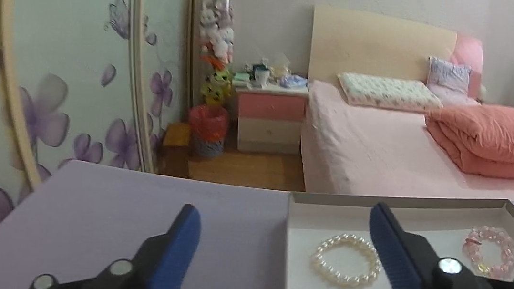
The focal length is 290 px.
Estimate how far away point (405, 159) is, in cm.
117.4
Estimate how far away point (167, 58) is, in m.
1.648
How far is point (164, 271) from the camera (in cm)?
7.5
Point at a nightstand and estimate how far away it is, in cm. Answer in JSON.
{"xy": [269, 114], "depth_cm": 190.7}
